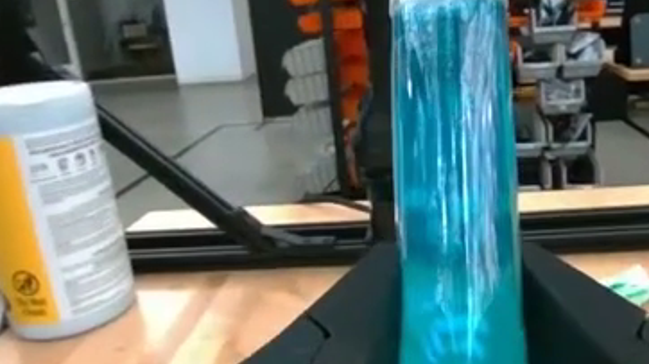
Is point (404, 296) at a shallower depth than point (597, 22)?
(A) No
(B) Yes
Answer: (B) Yes
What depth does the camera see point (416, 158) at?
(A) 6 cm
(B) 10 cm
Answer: (B) 10 cm
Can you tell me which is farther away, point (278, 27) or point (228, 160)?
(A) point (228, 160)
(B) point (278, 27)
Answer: (B) point (278, 27)
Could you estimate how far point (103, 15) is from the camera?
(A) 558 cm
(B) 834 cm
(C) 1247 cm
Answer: (A) 558 cm
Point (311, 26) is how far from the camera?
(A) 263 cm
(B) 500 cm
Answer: (A) 263 cm
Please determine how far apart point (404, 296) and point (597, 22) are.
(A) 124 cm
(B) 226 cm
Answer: (B) 226 cm
